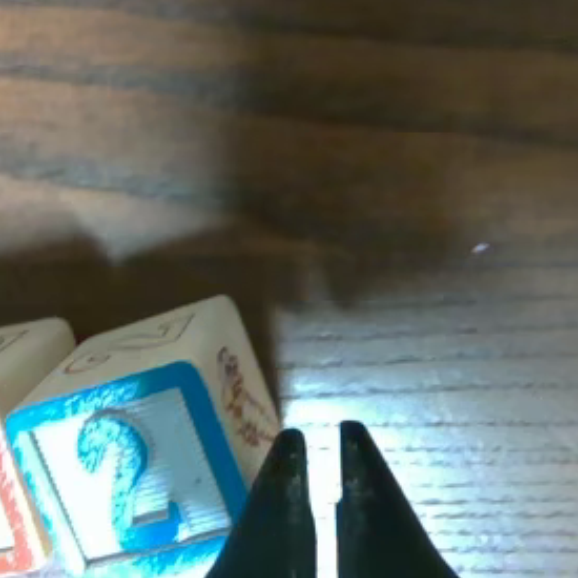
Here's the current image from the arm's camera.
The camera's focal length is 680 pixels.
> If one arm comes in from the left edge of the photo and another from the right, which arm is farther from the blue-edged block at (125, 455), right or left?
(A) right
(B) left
(A) right
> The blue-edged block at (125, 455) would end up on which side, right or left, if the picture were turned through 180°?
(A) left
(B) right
(B) right
